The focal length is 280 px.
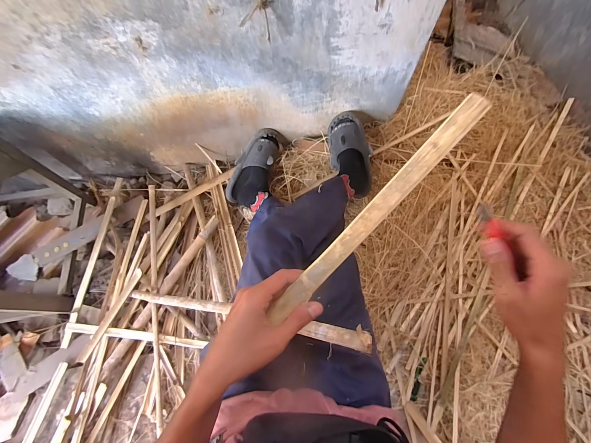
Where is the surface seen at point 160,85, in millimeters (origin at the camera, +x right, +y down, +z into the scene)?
(-356, -359, 725)

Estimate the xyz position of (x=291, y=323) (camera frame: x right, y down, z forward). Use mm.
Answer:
(-4, 118, 319)

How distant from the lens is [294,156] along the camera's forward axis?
1.03m

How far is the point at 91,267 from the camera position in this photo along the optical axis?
919mm

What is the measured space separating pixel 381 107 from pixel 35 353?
138.9 cm

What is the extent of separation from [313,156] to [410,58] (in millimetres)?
420

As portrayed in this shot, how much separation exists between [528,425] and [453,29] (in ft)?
4.70

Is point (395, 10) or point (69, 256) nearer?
point (395, 10)

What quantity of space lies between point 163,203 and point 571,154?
1.49 m

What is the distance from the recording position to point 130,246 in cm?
93.9

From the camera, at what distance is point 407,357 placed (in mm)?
815

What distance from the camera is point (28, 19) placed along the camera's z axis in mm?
535

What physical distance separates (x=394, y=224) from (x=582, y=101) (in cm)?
86.4

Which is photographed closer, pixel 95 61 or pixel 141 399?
pixel 95 61

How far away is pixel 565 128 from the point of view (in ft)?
3.32

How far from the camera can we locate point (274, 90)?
810 millimetres

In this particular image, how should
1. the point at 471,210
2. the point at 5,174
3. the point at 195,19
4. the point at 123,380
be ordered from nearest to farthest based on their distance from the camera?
the point at 195,19
the point at 5,174
the point at 123,380
the point at 471,210

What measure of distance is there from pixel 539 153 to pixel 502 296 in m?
1.01

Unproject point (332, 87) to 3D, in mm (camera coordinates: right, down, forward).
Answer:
(113, -409, 842)

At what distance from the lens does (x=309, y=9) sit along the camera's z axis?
61.2 cm

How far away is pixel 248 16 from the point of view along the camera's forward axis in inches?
23.80

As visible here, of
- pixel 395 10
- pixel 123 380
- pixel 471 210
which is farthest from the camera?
pixel 471 210

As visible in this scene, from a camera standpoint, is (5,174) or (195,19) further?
(5,174)
